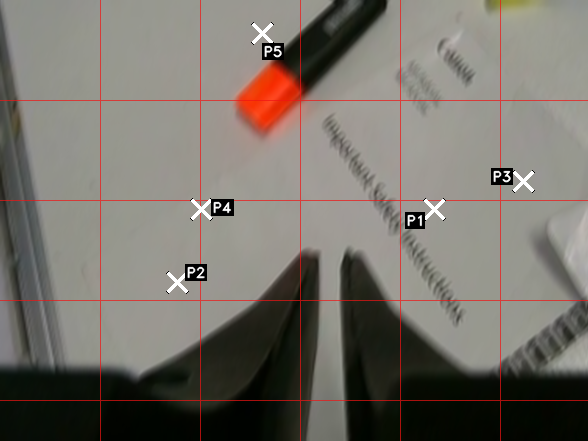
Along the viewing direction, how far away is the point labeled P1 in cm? Approximately 30.8 centimeters.
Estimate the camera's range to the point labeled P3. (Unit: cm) Estimated at 28.7 centimeters.
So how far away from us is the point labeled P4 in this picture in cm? Depth: 35.2 centimeters.
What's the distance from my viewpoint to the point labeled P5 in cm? Somewhere near 37.0 centimeters.
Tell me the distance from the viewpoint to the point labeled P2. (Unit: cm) Around 34.5 centimeters.
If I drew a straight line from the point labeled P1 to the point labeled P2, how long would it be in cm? About 14.6 centimeters apart.
